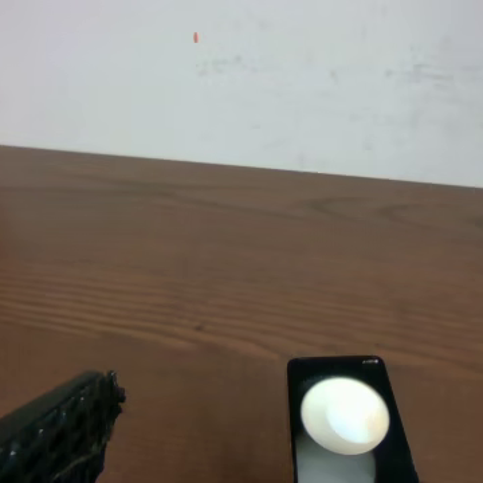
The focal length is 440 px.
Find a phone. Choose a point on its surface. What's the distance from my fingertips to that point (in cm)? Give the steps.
Where the fingertips would meet: at (302, 396), depth ≈ 9.5 cm
Phone: at (349, 442), depth ≈ 25.6 cm
Ahead = object depth − fingertip depth = 25.6 − 9.5 = 16.1 cm
Right of the fingertips ≈ 2.6 cm
Down from the fingertips ≈ 8.4 cm
Straight-line distance = √(ahead² + right² + down²) = √(16.1² + 2.6² + 8.4²) = 18.3 cm
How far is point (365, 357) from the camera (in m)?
0.318
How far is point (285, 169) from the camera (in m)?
0.620
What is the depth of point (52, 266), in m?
0.402
